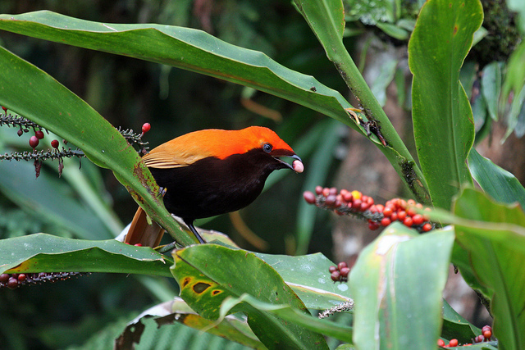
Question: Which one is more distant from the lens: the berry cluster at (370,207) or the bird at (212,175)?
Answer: The bird.

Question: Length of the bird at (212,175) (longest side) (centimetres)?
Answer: 23.2 centimetres.

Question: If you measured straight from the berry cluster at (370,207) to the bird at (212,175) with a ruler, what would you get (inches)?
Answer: 9.8 inches.

